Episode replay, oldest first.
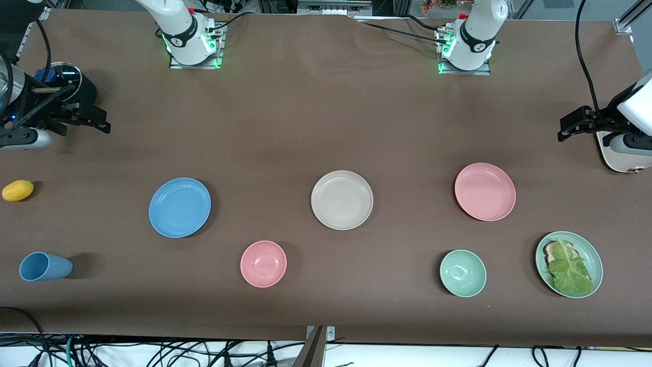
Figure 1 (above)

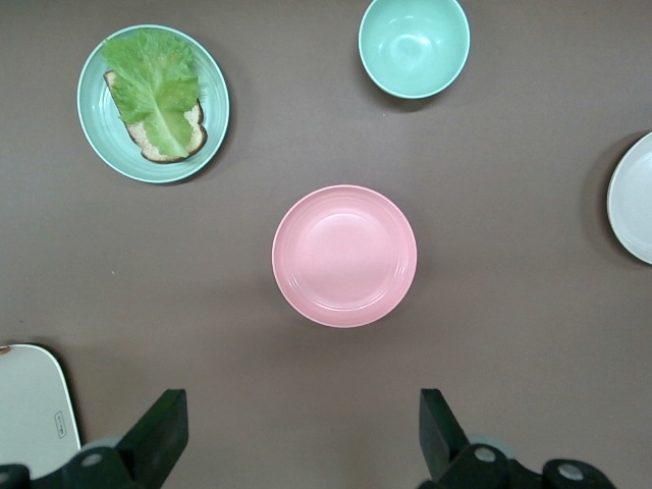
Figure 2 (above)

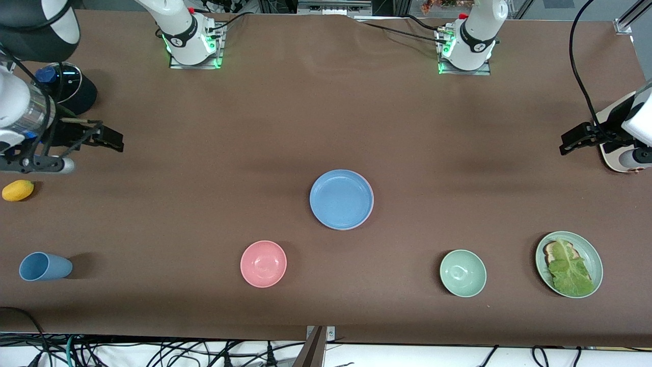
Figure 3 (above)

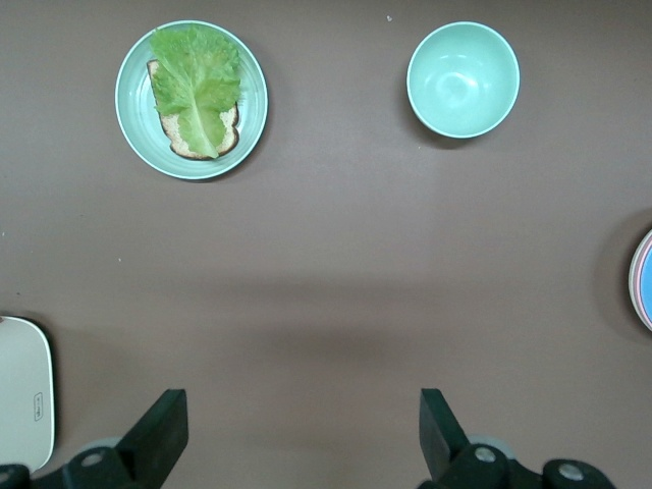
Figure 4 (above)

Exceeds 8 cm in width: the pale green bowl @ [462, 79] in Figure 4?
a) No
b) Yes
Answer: b
